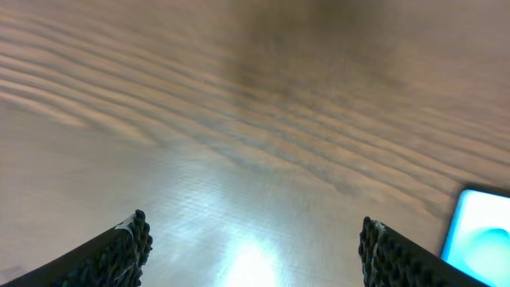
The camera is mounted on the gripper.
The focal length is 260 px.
Prompt: to point at the phone at <475, 251> how must the gripper move in left right and up down
Measure in centimeters.
Response: 19.0 centimetres to the right and 11.0 centimetres down

